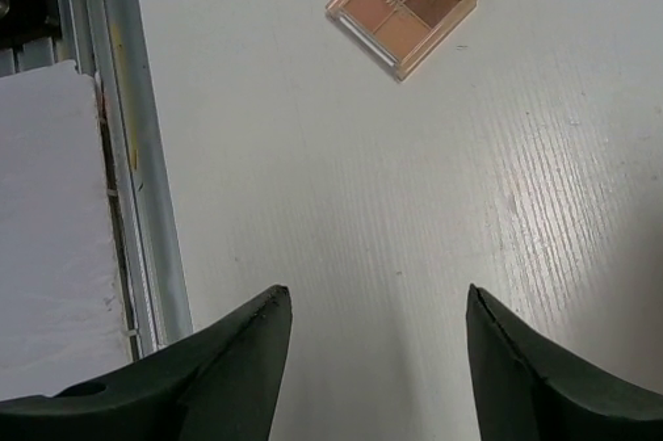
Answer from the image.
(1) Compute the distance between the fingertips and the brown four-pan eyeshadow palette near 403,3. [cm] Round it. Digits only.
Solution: 24
